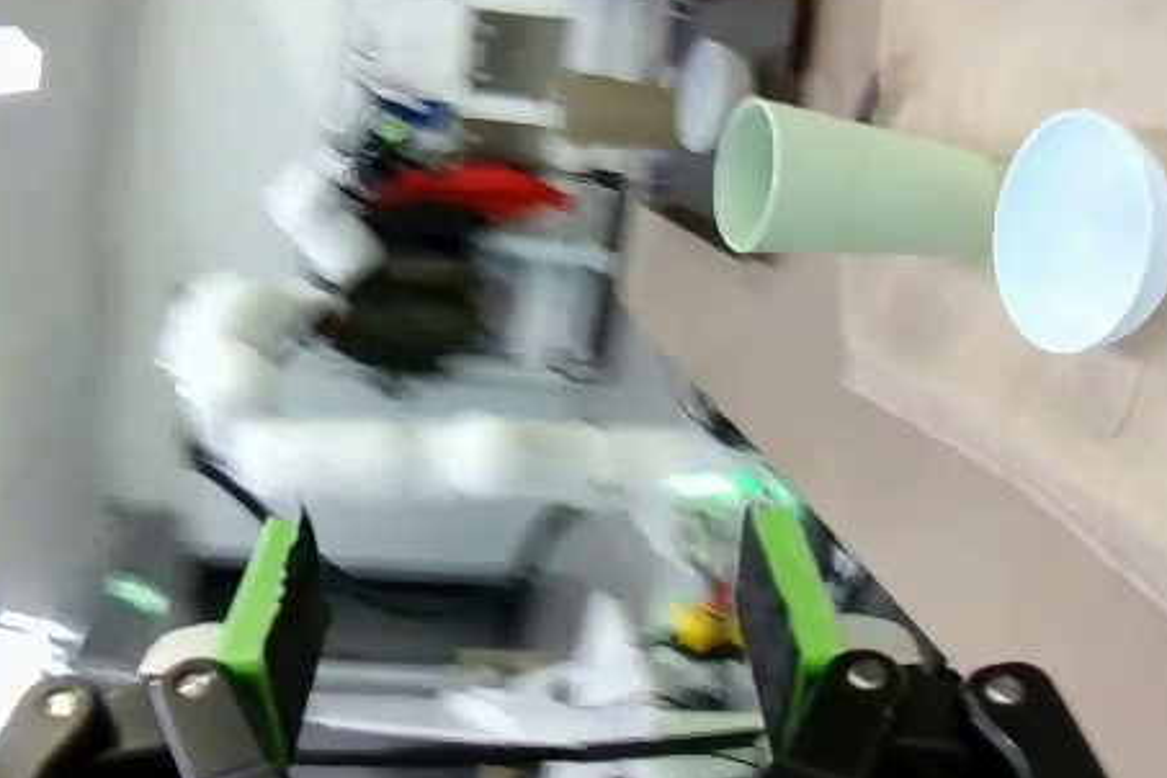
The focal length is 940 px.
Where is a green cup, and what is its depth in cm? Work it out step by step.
Pixel: (810, 181)
Opposite edges: (854, 250), (858, 123)
Span in the image = sqrt((858 - 854)^2 + (250 - 123)^2) = 127 px
Physical span: about 7.0 cm
Distance = focal length * physical span / span in the image = 940 * 7.0 / 127 = 51.8 cm
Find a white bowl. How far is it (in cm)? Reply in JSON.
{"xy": [1085, 233], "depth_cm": 38.6}
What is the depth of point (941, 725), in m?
0.094
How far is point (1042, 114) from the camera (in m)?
0.463
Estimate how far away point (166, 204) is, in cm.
444.8
